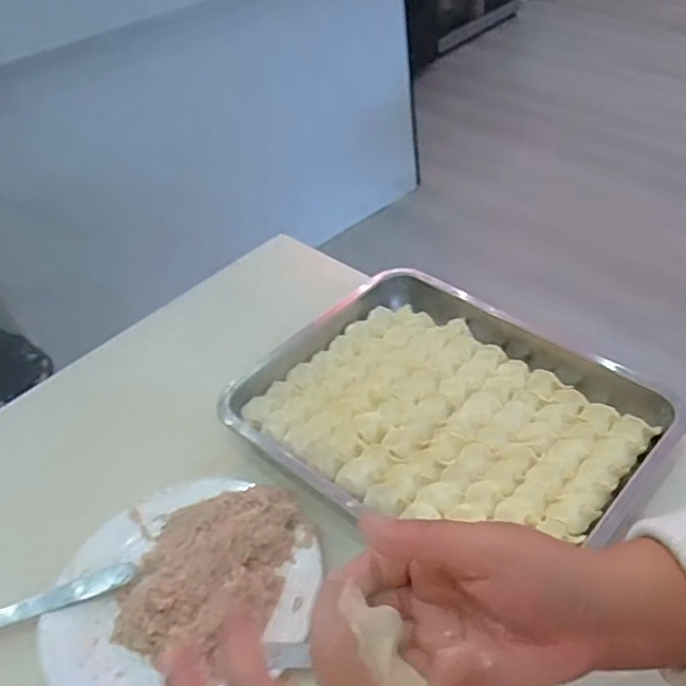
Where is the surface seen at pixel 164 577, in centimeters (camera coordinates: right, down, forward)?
(-14.3, 19.6, 54.0)

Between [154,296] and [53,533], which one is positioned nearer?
[53,533]

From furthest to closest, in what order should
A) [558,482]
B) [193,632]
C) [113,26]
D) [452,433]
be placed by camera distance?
1. [113,26]
2. [452,433]
3. [558,482]
4. [193,632]

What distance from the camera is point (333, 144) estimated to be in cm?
216.4

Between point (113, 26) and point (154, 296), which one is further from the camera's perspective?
point (154, 296)

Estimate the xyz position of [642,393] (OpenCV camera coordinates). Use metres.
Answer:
(0.305, 0.052, 0.607)

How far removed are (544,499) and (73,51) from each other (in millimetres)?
1538

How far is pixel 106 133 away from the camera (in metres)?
1.76

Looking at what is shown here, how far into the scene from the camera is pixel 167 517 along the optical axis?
0.61 metres

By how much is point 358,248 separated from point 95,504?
71.92 inches

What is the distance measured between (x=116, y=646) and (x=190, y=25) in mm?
1560

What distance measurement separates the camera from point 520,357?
69.1 centimetres

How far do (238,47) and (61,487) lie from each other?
145.1 centimetres

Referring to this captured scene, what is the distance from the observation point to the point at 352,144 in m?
2.21

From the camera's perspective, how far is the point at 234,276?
0.85 meters

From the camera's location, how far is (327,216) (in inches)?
89.84

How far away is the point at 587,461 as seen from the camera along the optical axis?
56.6 cm

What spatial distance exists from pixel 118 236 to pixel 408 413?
140.6cm

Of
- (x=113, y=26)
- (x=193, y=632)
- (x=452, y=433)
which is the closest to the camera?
(x=193, y=632)

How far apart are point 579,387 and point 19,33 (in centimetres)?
143.4

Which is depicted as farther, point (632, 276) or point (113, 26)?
point (632, 276)

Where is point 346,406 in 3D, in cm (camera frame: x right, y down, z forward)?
(0.7, 6.8, 66.1)

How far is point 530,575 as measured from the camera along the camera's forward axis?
0.24 m
